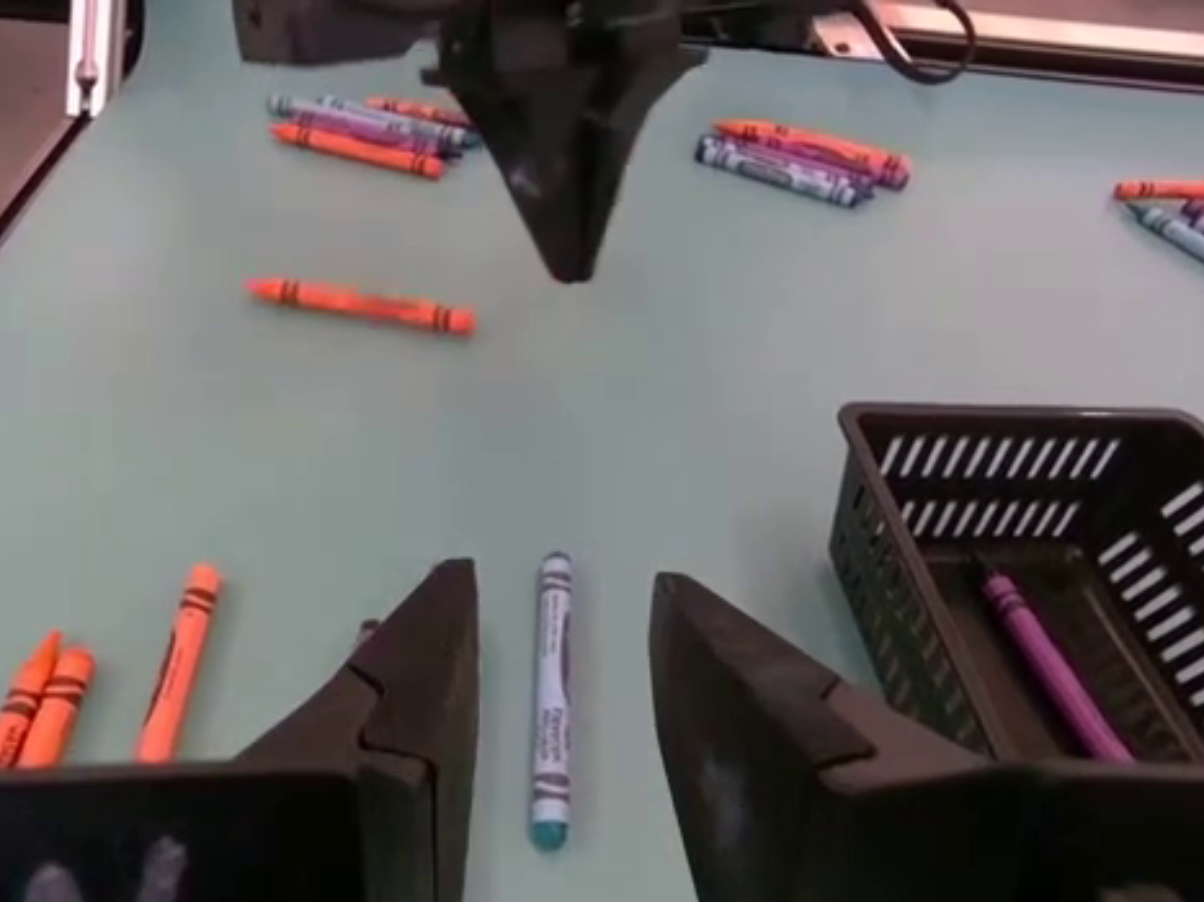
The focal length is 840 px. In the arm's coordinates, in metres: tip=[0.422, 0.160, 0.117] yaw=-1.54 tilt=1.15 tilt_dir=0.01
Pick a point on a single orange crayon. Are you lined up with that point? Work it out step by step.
Single orange crayon: pixel (364, 305)
Spot straight below the gripper: (520, 899)
Gap right in the image: about -0.057 m
Gap up in the image: about 0.207 m
Image right, in the arm's axes = (cos(yaw), sin(yaw)) = (cos(-1.54), sin(-1.54)) = (0.031, -1.000)
Image up, in the arm's axes = (-sin(yaw), cos(yaw)) = (1.000, 0.031)
Move = gap right * image right + gap up * image up = -0.057 * (0.031, -1.000) + 0.207 * (1.000, 0.031) = (0.205, 0.063) m
New position = tip + move = (0.422, 0.160) + (0.205, 0.063) = (0.627, 0.223) m
Distance to move = sqrt(0.205^2 + 0.063^2) = 0.214 m
Lined up (within 0.02 m)? 0.214 >= 0.02, so no
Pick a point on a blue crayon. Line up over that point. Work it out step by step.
Blue crayon: pixel (550, 694)
Spot straight below the gripper: (520, 899)
Gap right in the image: about 0.009 m
Gap up in the image: about 0.049 m
Image right, in the arm's axes = (cos(yaw), sin(yaw)) = (cos(-1.54), sin(-1.54)) = (0.031, -1.000)
Image up, in the arm's axes = (-sin(yaw), cos(yaw)) = (1.000, 0.031)
Move = gap right * image right + gap up * image up = 0.009 * (0.031, -1.000) + 0.049 * (1.000, 0.031) = (0.049, -0.007) m
New position = tip + move = (0.422, 0.160) + (0.049, -0.007) = (0.471, 0.153) m
Distance to move = sqrt(0.049^2 + (-0.007)^2) = 0.049 m
Lined up before moving (within 0.02 m)? 0.049 >= 0.02, so no
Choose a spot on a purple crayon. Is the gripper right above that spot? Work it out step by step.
Purple crayon: pixel (1042, 655)
Spot straight below the gripper: (520, 899)
Gap right in the image: about 0.151 m
Gap up in the image: about 0.065 m
Image right, in the arm's axes = (cos(yaw), sin(yaw)) = (cos(-1.54), sin(-1.54)) = (0.031, -1.000)
Image up, in the arm's axes = (-sin(yaw), cos(yaw)) = (1.000, 0.031)
Move = gap right * image right + gap up * image up = 0.151 * (0.031, -1.000) + 0.065 * (1.000, 0.031) = (0.070, -0.149) m
New position = tip + move = (0.422, 0.160) + (0.070, -0.149) = (0.492, 0.011) m
Distance to move = sqrt(0.070^2 + (-0.149)^2) = 0.165 m
Lined up (within 0.02 m)? 0.165 >= 0.02, so no
